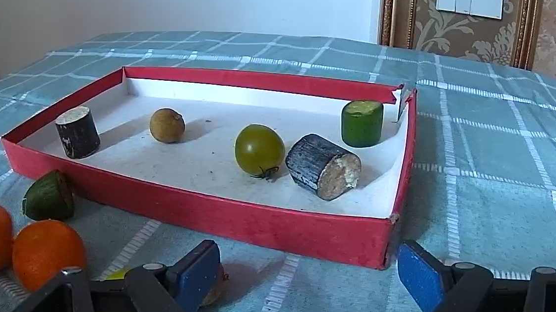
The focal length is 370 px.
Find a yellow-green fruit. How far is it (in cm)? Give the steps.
Pixel: (168, 126)
Edge pixels: (159, 141), (174, 110)
Size in the image = sqrt((174 - 159)**2 + (141 - 110)**2) = 34 px
Physical size ~ 2.8 cm
Depth = focal length * physical size / size in the image = 370 * 2.8 / 34 = 30.5 cm
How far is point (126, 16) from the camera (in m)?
0.87
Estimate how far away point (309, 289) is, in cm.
17.9
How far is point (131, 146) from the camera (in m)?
0.29
